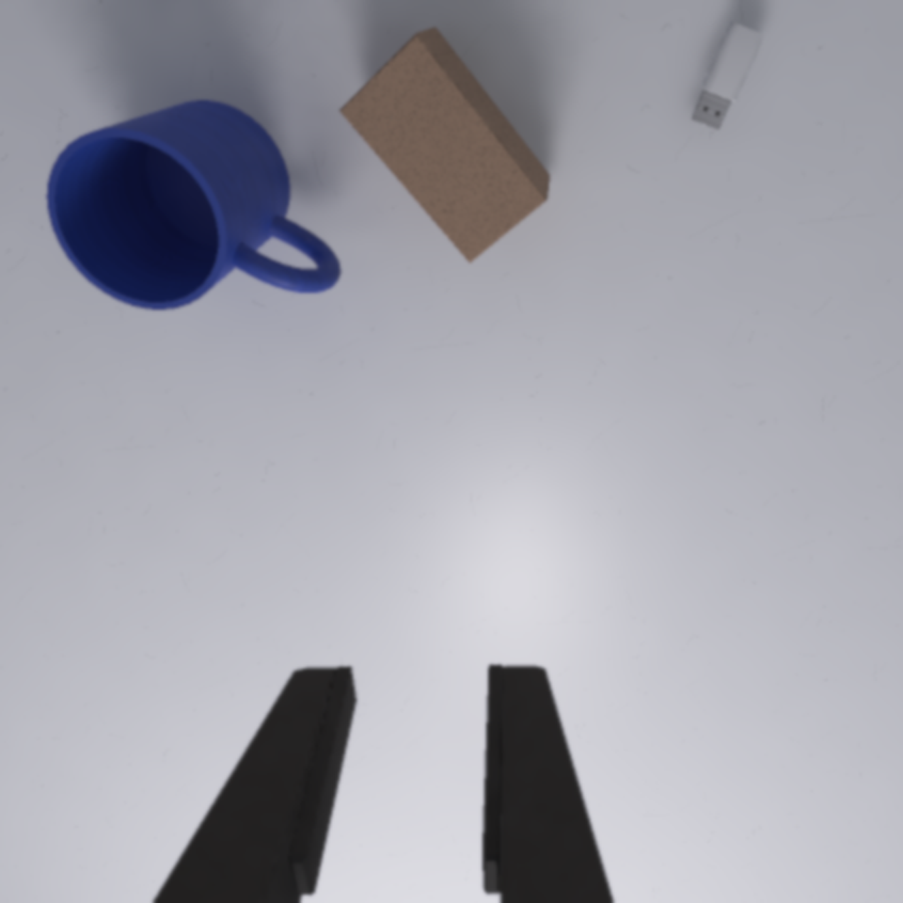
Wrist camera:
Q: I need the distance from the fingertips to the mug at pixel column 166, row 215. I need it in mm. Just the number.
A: 334
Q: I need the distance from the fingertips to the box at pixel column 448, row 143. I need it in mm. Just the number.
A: 249
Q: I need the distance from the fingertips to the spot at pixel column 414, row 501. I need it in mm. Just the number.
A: 347
